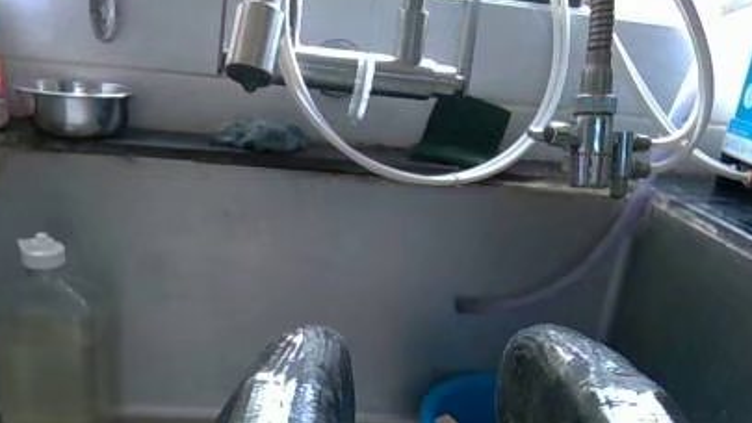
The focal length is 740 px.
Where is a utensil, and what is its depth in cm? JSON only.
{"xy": [75, 110], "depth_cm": 53.1}
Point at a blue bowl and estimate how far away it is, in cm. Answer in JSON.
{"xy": [466, 397], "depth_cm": 62.9}
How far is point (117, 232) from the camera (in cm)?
56.6
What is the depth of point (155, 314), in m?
0.596
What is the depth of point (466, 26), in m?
0.570
